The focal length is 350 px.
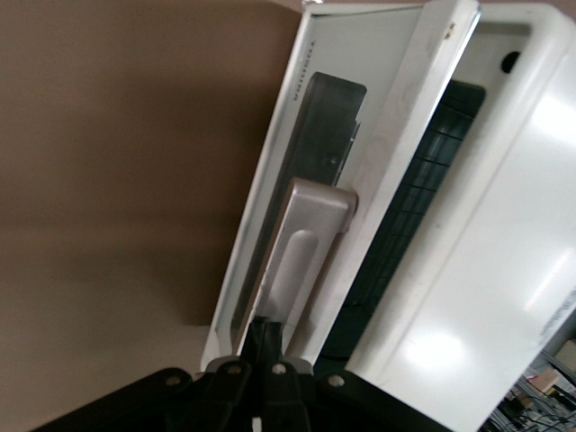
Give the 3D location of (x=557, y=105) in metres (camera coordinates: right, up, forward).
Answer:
(0.099, 0.041, 0.128)

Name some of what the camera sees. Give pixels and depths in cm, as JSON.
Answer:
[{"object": "silver handle", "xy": [301, 257], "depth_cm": 14.4}, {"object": "oven door", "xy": [297, 194], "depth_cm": 13.1}]

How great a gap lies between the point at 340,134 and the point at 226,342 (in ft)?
0.732

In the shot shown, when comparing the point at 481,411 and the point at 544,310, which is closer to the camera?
the point at 544,310

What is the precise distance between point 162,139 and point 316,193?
7.08 inches

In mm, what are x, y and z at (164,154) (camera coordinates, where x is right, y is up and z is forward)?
(-101, 49, 273)

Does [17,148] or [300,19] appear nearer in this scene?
[17,148]

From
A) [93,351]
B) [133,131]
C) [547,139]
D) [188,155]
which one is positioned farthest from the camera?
[93,351]

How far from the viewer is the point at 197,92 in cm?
26.2

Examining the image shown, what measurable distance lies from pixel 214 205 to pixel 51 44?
0.532 ft

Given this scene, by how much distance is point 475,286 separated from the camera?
0.169 meters

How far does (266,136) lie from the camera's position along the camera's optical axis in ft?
0.923

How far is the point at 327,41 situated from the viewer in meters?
0.220

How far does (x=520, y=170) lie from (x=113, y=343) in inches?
14.37

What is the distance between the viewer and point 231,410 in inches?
3.50

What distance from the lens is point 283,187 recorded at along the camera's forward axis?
237 millimetres

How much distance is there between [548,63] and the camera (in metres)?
0.117

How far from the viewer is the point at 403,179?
6.42 inches
